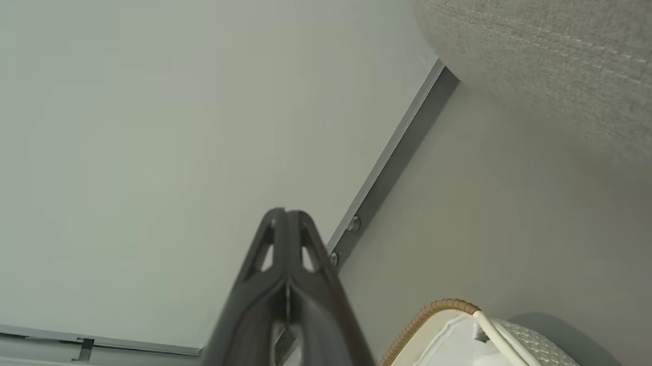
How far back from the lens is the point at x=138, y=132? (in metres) 0.585 m
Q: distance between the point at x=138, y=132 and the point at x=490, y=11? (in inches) 20.3 in
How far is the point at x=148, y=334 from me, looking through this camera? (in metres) 0.808 m
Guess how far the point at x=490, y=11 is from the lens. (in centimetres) 24.9 cm
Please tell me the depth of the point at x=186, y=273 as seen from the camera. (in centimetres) 75.4 cm
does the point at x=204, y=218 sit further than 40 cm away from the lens Yes
